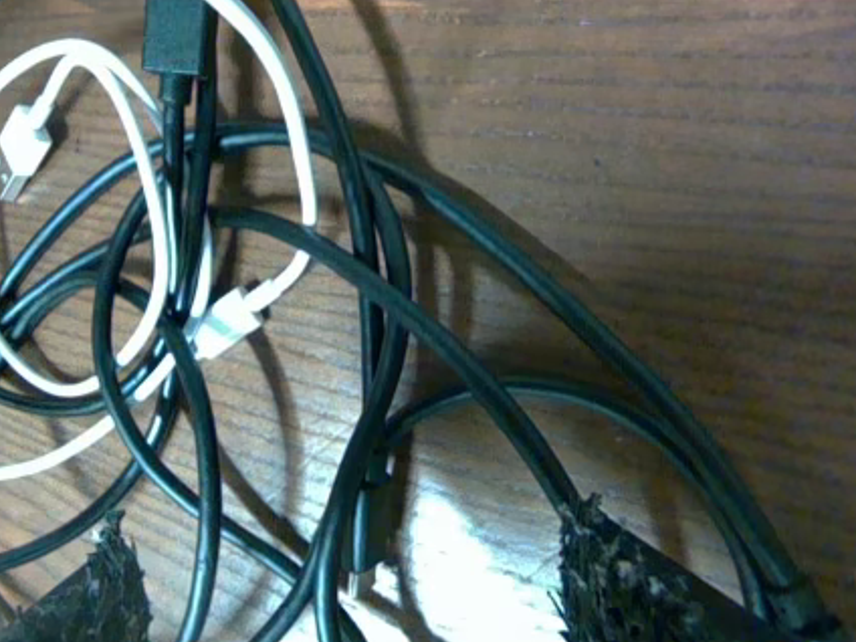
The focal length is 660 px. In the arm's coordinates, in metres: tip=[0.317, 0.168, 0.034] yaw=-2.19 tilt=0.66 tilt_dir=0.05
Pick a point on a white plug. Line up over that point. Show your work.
White plug: at (25, 138)
Going straight down, the gripper lands at: (427, 537)
Error right in the picture ≈ -0.113 m
Error up in the picture ≈ 0.102 m
Picture right, in the arm's axes = (cos(yaw), sin(yaw)) = (cos(-2.19), sin(-2.19)) = (-0.580, -0.814)
Picture up, in the arm's axes = (-sin(yaw), cos(yaw)) = (0.814, -0.580)
Move = error right · picture right + error up · picture up = -0.113 · (-0.580, -0.814) + 0.102 · (0.814, -0.580) = (0.149, 0.033) m
Goal = tip + move = (0.317, 0.168) + (0.149, 0.033) = (0.466, 0.201) m
Distance to move = √(0.149² + 0.033²) = 0.153 m
Lined up already (within 0.02 m)? 0.153 ≥ 0.02, so no
